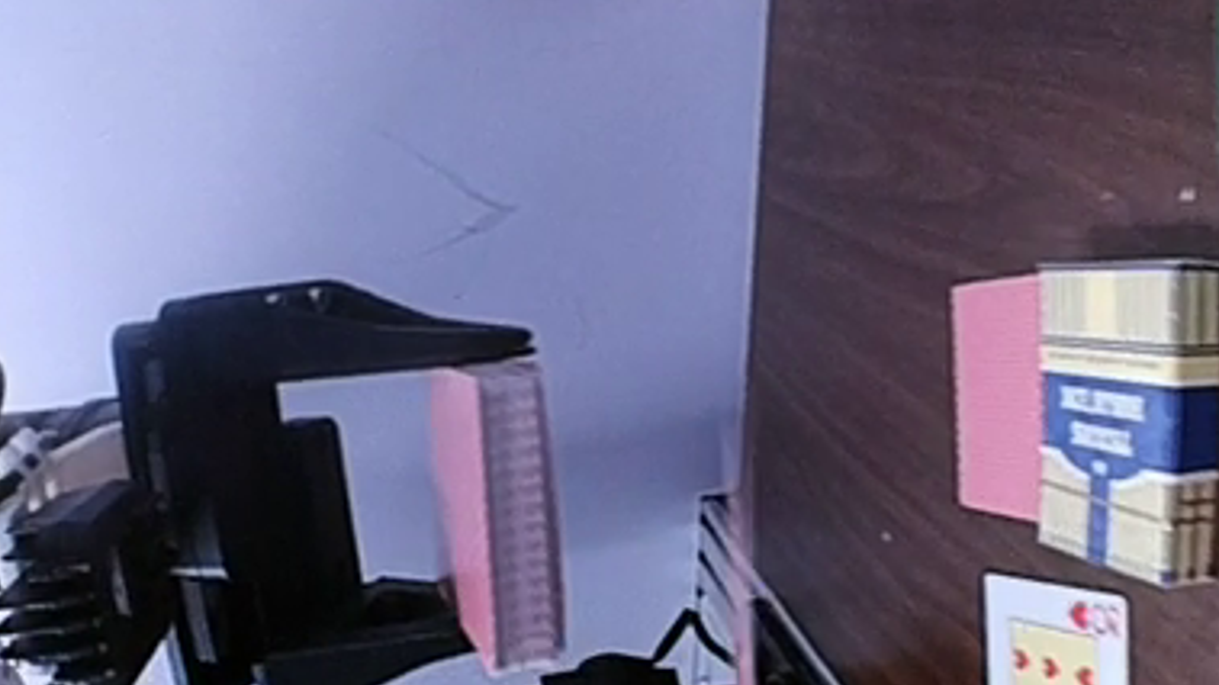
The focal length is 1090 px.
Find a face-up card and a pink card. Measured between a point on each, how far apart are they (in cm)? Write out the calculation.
Face-up card: pixel (1053, 635), depth ~ 37.3 cm
Pink card: pixel (995, 316), depth ~ 40.0 cm
Difference across the image ~ 11.6 cm
Depth difference = 40.0 - 37.3 = 2.7 cm
Total distance = sqrt(difference across the image**2 + depth difference**2) = sqrt(11.6**2 + 2.7**2) = 11.9 cm
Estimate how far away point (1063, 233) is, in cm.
35.5
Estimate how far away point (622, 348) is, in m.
0.71
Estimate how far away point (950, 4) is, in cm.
41.0
